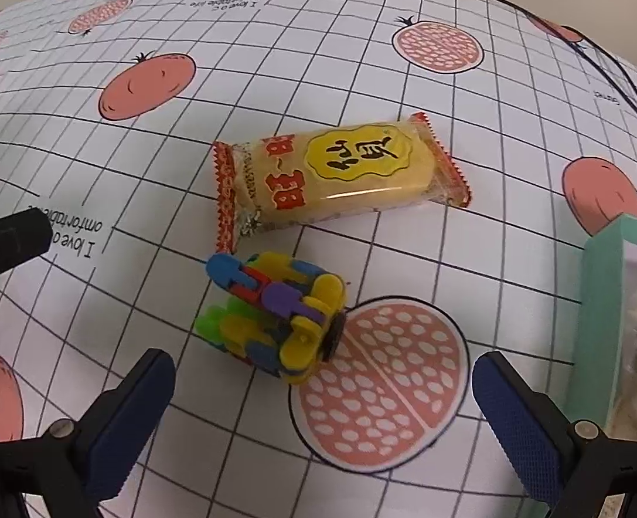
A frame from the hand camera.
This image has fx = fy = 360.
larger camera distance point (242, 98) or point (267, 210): point (242, 98)
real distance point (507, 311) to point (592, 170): 118 millimeters
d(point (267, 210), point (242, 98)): 97 millimeters
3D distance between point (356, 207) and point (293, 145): 35 millimeters
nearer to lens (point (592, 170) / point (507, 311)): point (507, 311)
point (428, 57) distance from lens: 203 millimeters
